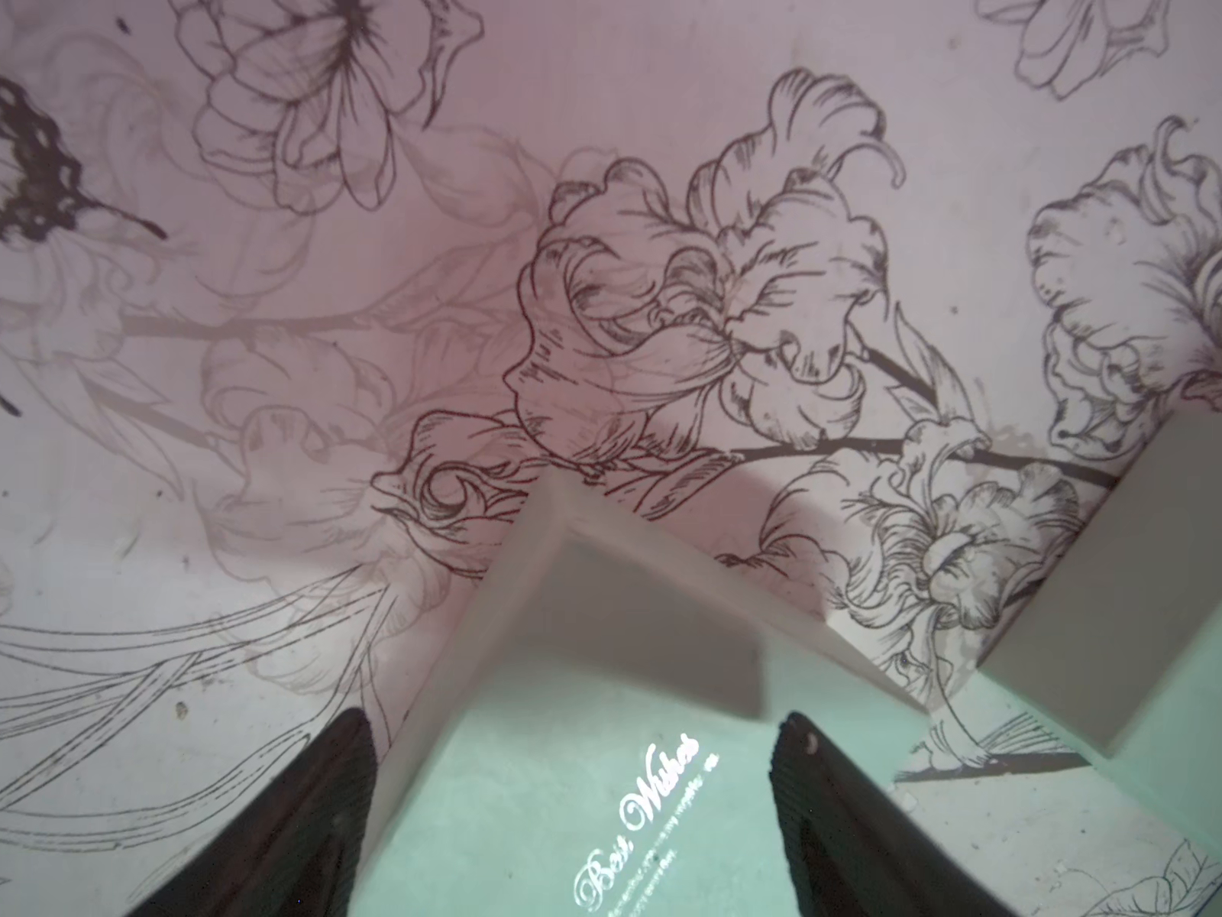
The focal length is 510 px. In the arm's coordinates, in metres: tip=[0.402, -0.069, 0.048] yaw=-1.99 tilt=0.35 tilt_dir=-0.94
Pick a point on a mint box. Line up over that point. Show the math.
Mint box: pixel (573, 791)
Spot straight below the gripper: (575, 737)
Gap right in the image ≈ 0.000 m
Gap up in the image ≈ -0.011 m
Image right, in the arm's axes = (cos(yaw), sin(yaw)) = (cos(-1.99), sin(-1.99)) = (-0.407, -0.913)
Image up, in the arm's axes = (-sin(yaw), cos(yaw)) = (0.913, -0.407)
Move = gap right × image right + gap up × image up = 0.000 × (-0.407, -0.913) + (-0.011) × (0.913, -0.407) = (-0.010, 0.004) m
Target = tip + move = (0.402, -0.069) + (-0.010, 0.004) = (0.392, -0.065) m
Distance to move = √((-0.010)² + 0.004²) = 0.011 m
Lined up before the move (within 0.02 m)? 0.011 < 0.02, so yes
